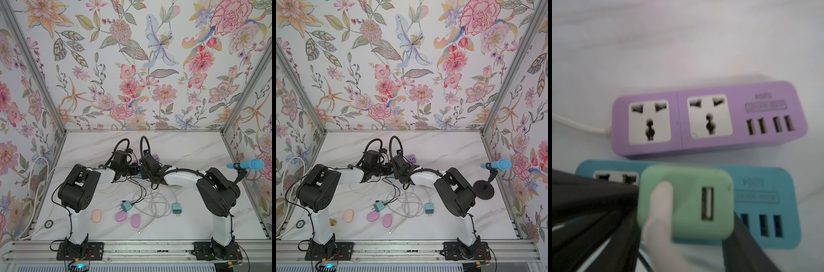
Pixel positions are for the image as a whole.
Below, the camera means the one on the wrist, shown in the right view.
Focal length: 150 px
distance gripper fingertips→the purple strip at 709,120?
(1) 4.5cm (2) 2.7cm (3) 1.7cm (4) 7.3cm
4
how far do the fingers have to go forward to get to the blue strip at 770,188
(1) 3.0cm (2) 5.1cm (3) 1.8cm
3
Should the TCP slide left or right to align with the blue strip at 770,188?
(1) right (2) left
1
